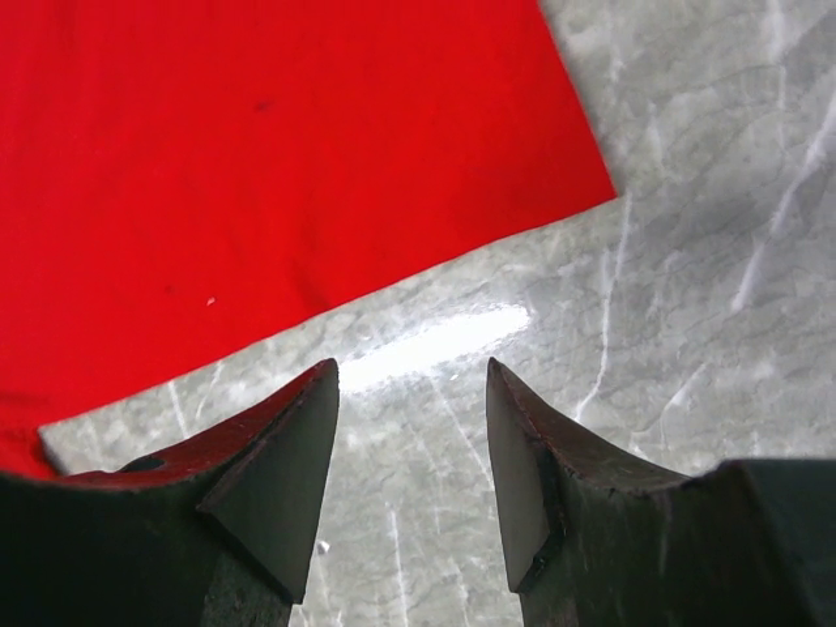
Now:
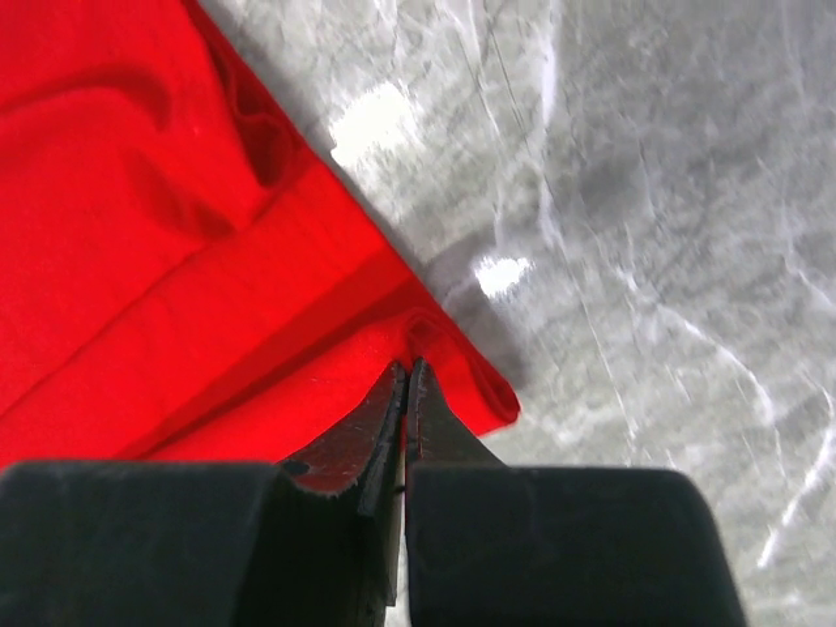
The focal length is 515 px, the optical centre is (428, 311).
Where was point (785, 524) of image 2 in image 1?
[774, 234]
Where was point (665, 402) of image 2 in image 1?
[659, 21]
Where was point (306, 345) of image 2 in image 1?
out of view
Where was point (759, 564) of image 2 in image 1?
[734, 308]
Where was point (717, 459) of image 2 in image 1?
[707, 118]
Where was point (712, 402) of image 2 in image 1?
[713, 21]
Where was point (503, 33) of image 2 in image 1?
out of view
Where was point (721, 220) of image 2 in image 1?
out of view
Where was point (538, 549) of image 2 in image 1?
on the gripper
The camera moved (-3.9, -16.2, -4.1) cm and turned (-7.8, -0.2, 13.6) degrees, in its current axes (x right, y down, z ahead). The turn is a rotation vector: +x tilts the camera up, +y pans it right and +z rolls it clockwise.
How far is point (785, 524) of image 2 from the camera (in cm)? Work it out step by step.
Match in image 1: (774, 234)
Lens distortion: small
Without the rotation = (774, 234) rotated by (7.8, 0.2, -13.6) degrees = (754, 76)
Shift in y = 76 - 524 = -448 px
Pixels from centre = 76 - 311 = -235 px
Depth = (focal length * move down - pixels from centre * move ahead) / shift = (515 * (-16.2) - (-235) * (-4.1)) / (-448) = (-8343 - 963.5) / (-448) = -9306.5 / (-448) = 20.8 cm
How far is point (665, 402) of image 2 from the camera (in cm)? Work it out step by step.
Match in image 1: (659, 21)
Lens distortion: small
Without the rotation = (659, 21) rotated by (7.8, 0.2, -13.6) degrees = (593, -133)
Shift in y = -133 - 402 = -535 px
Pixels from centre = -133 - 311 = -444 px
Depth = (focal length * move down - pixels from centre * move ahead) / shift = (515 * (-16.2) - (-444) * (-4.1)) / (-535) = (-8343 - 1820.4) / (-535) = -10163.4 / (-535) = 19.0 cm
